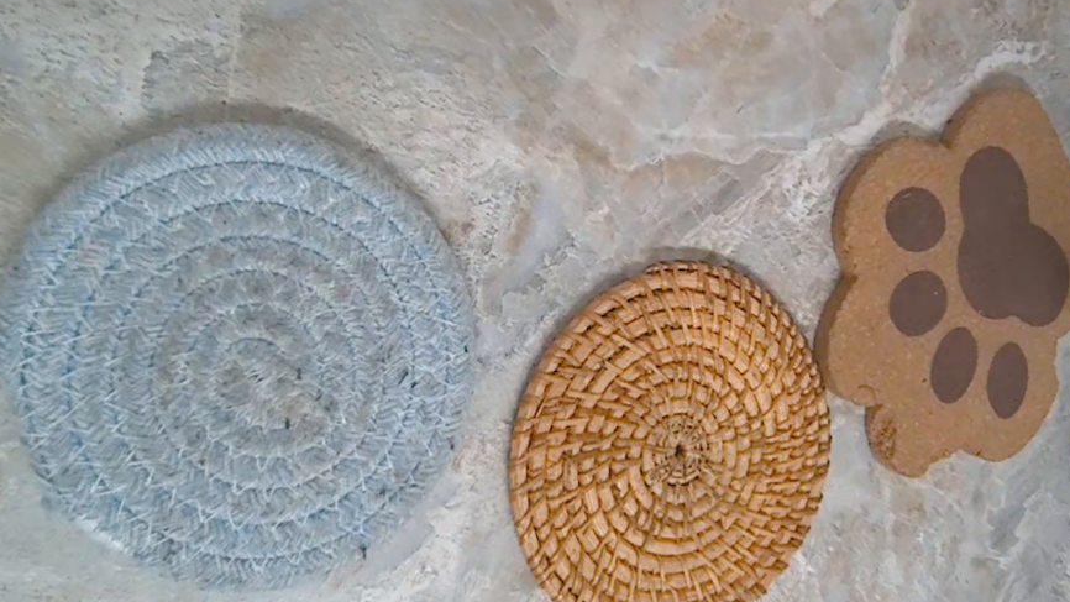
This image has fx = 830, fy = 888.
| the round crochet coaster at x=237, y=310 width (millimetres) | 105 |
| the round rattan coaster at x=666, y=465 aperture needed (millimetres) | 104 |
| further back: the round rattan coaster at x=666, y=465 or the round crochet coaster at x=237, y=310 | round rattan coaster |
